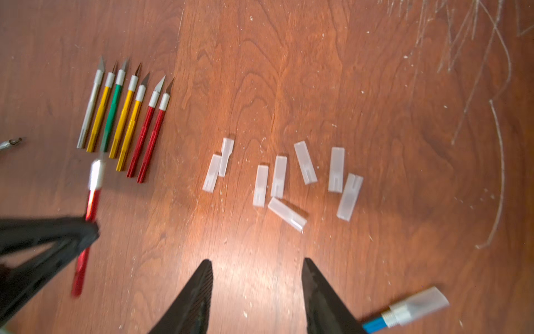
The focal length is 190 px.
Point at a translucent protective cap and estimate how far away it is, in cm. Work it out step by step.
Pixel: (429, 301)
Edges: (384, 321), (443, 295)
Size in pixels = sqrt((443 - 384)^2 + (321 - 295)^2) = 64 px
Actual size ≈ 5.2 cm
Distance from the camera = focal length * actual size / size in pixels = 190 * 5.2 / 64 = 15.4 cm
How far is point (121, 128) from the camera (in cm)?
26.1
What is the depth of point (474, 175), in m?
0.158
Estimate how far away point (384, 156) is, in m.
0.177
